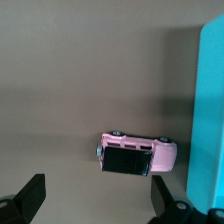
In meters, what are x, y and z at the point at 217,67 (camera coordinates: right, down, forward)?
(0.125, -0.053, 0.212)

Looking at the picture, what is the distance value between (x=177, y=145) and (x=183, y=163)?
0.038m

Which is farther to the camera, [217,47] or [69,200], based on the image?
[69,200]

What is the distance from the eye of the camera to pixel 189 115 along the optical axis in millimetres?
295

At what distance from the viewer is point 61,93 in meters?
0.285

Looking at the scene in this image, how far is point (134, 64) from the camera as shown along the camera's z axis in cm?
27.3

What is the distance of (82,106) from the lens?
0.291 m

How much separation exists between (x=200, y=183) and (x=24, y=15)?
35.6 cm

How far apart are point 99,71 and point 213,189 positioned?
224 millimetres

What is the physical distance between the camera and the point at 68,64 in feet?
0.895

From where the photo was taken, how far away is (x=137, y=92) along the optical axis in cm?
28.5

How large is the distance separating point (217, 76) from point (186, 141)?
0.431 feet

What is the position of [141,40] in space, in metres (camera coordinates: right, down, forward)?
(0.043, -0.104, 0.263)

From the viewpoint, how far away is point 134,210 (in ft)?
1.133

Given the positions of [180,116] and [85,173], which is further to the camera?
[85,173]

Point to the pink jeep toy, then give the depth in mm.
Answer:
(138,158), 265 mm

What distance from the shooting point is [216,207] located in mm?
313

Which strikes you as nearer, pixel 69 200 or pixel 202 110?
pixel 202 110
